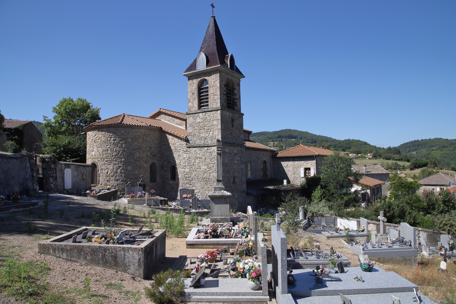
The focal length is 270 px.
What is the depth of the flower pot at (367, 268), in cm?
688.7
